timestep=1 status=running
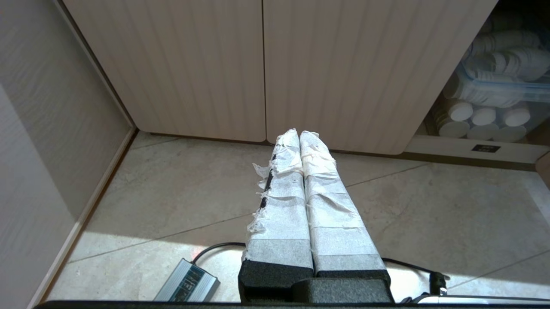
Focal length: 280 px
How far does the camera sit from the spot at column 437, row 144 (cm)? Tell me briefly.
84.9cm from the camera.

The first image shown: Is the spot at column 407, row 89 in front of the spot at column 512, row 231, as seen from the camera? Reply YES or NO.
YES.

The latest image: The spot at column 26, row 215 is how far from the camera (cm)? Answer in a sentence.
It's roughly 62.0cm from the lens.

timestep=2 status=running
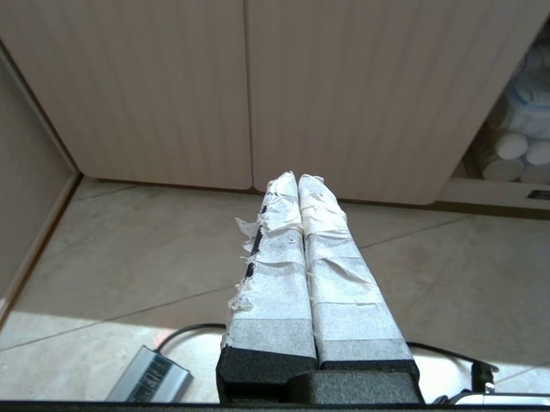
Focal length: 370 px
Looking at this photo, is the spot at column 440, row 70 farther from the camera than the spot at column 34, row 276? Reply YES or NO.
NO.

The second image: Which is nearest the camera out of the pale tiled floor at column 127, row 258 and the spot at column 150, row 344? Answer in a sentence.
The spot at column 150, row 344 is in front.

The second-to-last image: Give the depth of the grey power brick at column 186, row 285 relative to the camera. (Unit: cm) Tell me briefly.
Maybe 64.6cm.

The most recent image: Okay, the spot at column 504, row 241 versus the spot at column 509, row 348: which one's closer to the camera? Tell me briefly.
The spot at column 509, row 348, it seems.

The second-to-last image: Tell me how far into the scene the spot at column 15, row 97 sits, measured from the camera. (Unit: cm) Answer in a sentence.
The spot at column 15, row 97 sits about 56.1cm away.

